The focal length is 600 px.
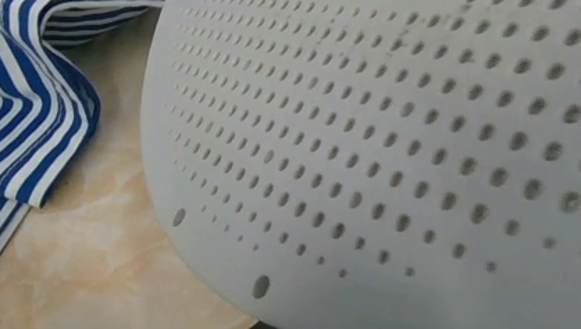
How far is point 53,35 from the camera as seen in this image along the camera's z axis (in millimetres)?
234

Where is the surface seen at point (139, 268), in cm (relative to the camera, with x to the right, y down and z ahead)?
(-5.3, 3.8, 22.7)

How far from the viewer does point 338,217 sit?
0.270 ft

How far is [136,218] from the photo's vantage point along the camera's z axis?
0.778 feet

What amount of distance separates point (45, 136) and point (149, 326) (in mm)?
86

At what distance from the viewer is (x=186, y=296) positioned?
21.7 cm

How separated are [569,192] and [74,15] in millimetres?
210

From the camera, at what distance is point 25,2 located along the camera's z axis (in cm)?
21.3

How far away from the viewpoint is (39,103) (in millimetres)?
251

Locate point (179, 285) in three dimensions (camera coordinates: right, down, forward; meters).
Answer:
(-0.038, 0.043, 0.220)

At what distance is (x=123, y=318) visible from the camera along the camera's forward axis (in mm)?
219

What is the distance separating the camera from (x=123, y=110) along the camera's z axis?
26.5 centimetres

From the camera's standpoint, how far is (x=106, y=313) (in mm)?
221

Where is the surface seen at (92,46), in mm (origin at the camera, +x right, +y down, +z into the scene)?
(-88, -53, 285)
